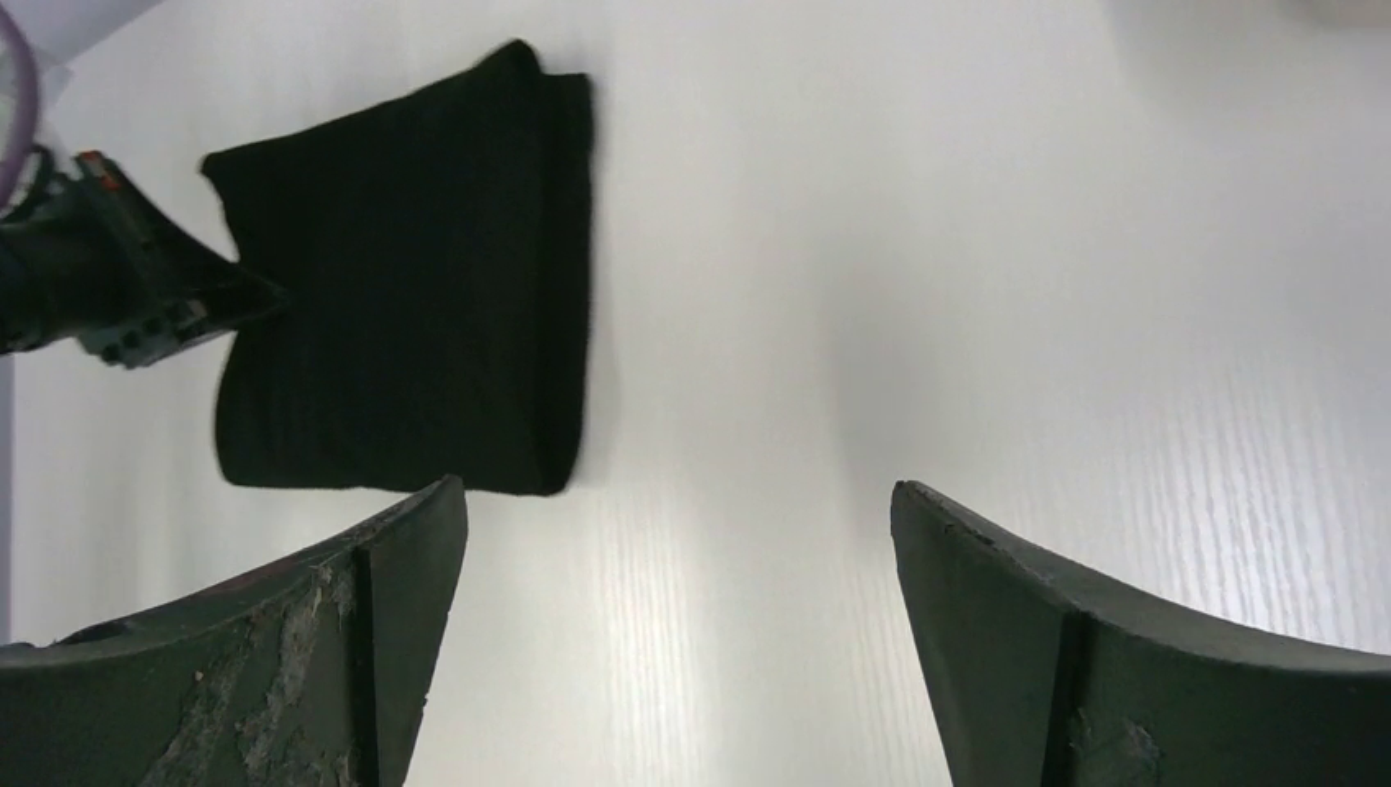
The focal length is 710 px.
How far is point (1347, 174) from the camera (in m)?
0.235
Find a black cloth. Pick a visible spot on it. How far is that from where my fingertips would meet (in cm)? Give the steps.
Where the fingertips would meet: at (677, 496), depth ≈ 14.9 cm
Black cloth: at (407, 212), depth ≈ 38.6 cm
Ahead = object depth - fingertip depth = 38.6 - 14.9 = 23.7 cm
Right of the fingertips ≈ -15.4 cm
Down from the fingertips ≈ -12.2 cm
Total distance = √(ahead² + right² + down²) = √(23.7² + (-15.4)² + (-12.2)²) = 30.8 cm
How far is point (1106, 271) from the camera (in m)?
0.264
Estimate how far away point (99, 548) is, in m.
0.553
